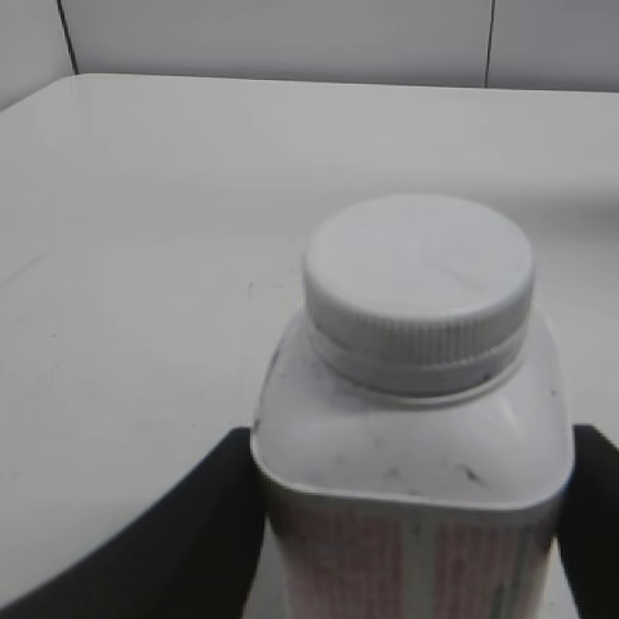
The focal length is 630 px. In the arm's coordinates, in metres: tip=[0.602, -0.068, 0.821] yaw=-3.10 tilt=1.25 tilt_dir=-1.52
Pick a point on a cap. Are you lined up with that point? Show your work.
Cap: at (419, 290)
Spot straight below the gripper: (409, 455)
Offset right in the image ≈ 0.002 m
Offset up in the image ≈ -0.002 m
Image right, in the arm's axes = (cos(yaw), sin(yaw)) = (cos(-3.10), sin(-3.10)) = (-0.999, -0.042)
Image up, in the arm's axes = (-sin(yaw), cos(yaw)) = (0.042, -0.999)
Move = offset right · image right + offset up · image up = 0.002 · (-0.999, -0.042) + (-0.002) · (0.042, -0.999) = (-0.002, 0.002) m
Goal = tip + move = (0.602, -0.068) + (-0.002, 0.002) = (0.600, -0.066) m
Distance to move = √((-0.002)² + 0.002²) = 0.003 m
Lined up (within 0.02 m)? 0.003 < 0.02, so yes
